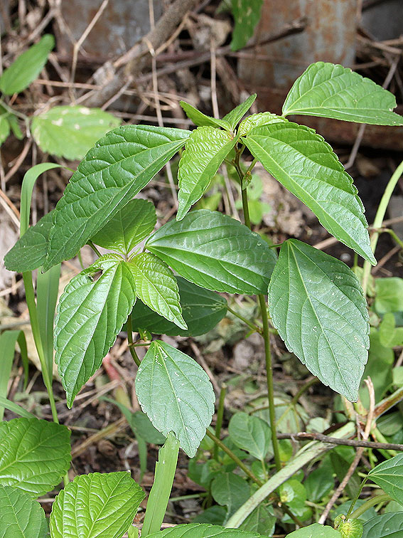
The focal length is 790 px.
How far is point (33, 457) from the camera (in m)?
0.47
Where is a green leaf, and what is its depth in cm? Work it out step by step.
Location: (321, 314)
Edge pixels: (290, 239), (355, 400)
Size in pixels = sqrt((355 - 290)**2 + (400 - 239)**2) = 174 px
True size ~ 9.0 cm
Distance from the camera = focal length * true size / size in pixels = 790 * 9.0 / 174 = 40.9 cm
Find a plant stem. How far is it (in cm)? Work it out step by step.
Location: (266, 329)
Edge pixels: (238, 150), (281, 466)
Size in pixels = sqrt((281 - 238)**2 + (466 - 150)**2) = 319 px
True size ~ 19.0 cm
Distance from the camera = focal length * true size / size in pixels = 790 * 19.0 / 319 = 47.1 cm
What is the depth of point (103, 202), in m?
0.40
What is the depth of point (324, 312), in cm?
41.1
